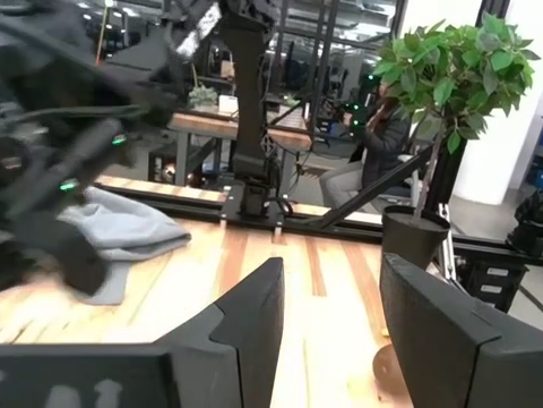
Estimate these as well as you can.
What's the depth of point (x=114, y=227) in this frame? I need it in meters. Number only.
0.577
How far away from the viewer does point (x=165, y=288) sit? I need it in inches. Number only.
20.0
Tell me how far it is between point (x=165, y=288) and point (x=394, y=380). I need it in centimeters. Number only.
31.1
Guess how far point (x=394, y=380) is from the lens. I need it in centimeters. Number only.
36.4
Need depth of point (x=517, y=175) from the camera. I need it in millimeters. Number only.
4789
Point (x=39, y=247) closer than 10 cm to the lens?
nope
